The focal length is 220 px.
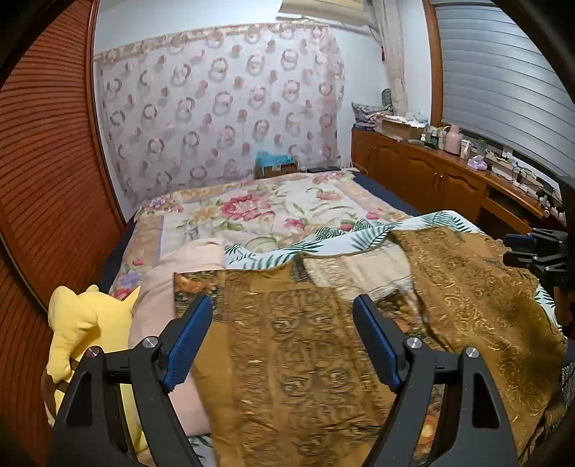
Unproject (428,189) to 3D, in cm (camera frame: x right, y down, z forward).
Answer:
(106.2, -38.2, 133.6)

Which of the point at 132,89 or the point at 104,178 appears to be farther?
the point at 132,89

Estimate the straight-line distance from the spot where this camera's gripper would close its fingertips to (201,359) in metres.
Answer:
0.118

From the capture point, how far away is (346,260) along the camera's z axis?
324 millimetres

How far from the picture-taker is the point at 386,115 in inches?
60.04

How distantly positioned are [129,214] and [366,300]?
7.349 feet

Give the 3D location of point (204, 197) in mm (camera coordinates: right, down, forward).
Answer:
(-440, -254, 1192)

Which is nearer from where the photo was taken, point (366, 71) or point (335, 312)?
point (335, 312)

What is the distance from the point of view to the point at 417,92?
4.698 ft

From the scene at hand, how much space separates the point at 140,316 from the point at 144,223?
877 mm

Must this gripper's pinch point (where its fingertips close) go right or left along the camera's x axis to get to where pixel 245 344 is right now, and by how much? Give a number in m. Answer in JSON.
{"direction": "left", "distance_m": 0.036}

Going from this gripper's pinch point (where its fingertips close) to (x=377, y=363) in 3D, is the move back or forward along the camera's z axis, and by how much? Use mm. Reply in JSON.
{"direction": "back", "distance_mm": 58}

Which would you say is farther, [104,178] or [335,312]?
[104,178]

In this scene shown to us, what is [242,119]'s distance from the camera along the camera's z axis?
167.3 cm

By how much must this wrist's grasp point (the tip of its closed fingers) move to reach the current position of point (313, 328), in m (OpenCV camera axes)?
(0.034, 0.058, 0.094)

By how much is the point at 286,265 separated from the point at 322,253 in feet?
0.213

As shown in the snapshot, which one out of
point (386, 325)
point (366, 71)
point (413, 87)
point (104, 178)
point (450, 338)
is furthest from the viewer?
point (366, 71)

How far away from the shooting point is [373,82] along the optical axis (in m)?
1.744

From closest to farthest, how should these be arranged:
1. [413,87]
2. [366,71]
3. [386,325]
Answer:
1. [386,325]
2. [413,87]
3. [366,71]

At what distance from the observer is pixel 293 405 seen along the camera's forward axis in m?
0.159

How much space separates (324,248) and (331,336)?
0.531 ft

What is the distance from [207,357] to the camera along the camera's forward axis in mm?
181

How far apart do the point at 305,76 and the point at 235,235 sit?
165.6cm

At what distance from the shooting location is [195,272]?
0.798 ft

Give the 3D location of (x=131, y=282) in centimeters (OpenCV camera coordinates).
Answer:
(-46.7, 12.6, 56.6)

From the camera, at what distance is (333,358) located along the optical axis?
0.652 ft

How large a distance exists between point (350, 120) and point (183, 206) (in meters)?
1.817
